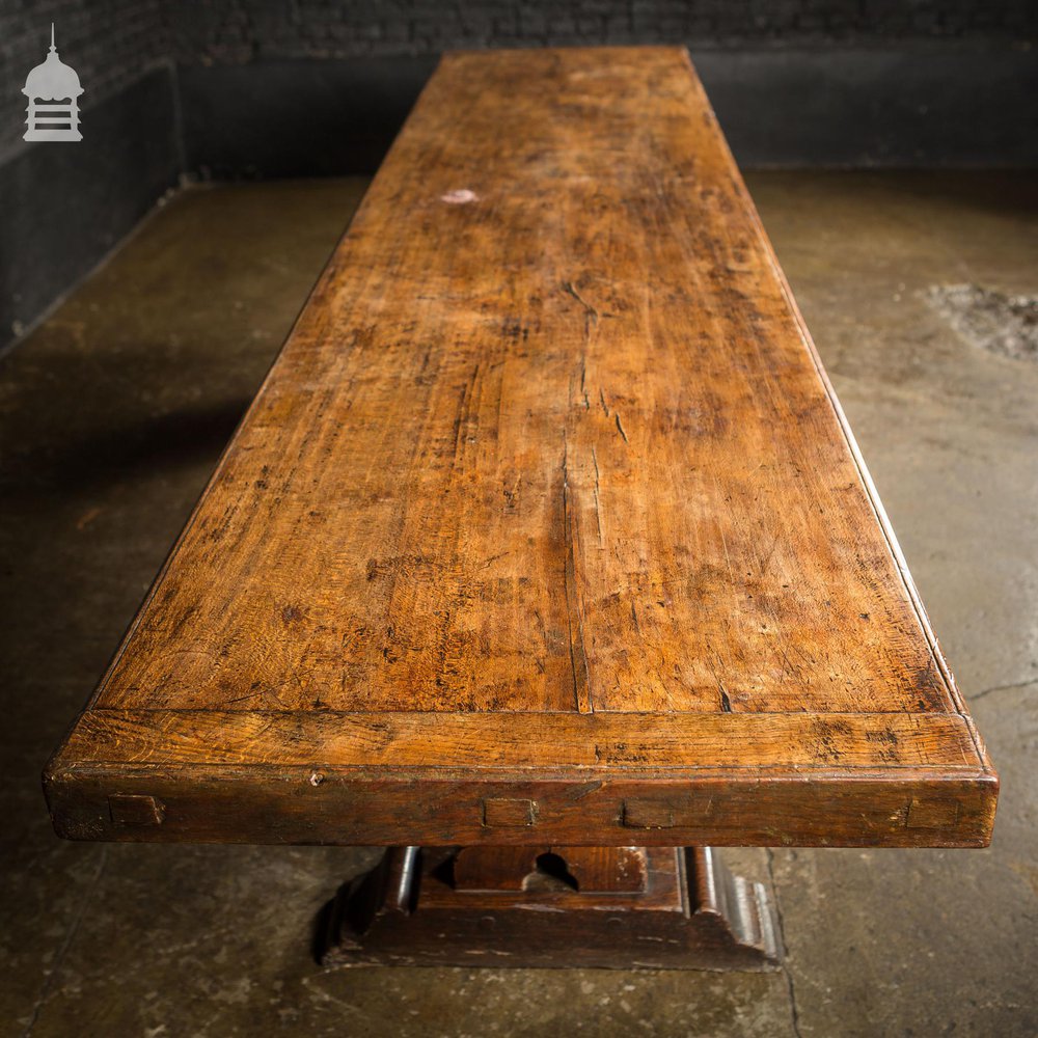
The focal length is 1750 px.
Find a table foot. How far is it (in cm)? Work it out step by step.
Pixel: (550, 911)
Opposite edges: (329, 908), (771, 914)
Span in pixels = sqrt((771 - 329)**2 + (914 - 908)**2) = 442 px
Real span ~ 60.0 cm
Distance from the camera = focal length * real span / span in pixels = 1750 * 60.0 / 442 = 237.6 cm
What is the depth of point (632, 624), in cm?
188.4
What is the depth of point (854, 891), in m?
2.521
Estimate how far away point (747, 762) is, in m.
1.751
